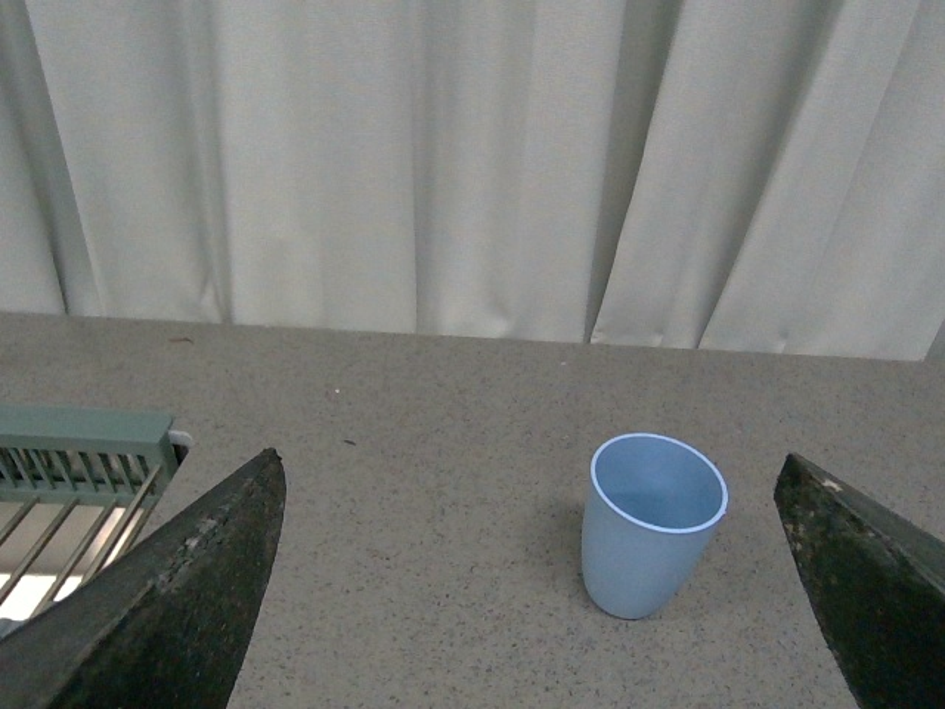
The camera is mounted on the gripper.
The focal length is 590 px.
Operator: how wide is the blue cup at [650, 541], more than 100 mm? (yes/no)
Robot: No.
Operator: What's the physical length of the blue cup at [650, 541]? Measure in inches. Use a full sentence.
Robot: Lengthwise, the blue cup at [650, 541] comes in at around 4.6 in.
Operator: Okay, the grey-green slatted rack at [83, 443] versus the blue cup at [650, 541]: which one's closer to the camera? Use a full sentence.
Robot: For the grey-green slatted rack at [83, 443] versus the blue cup at [650, 541], closer to the camera is the blue cup.
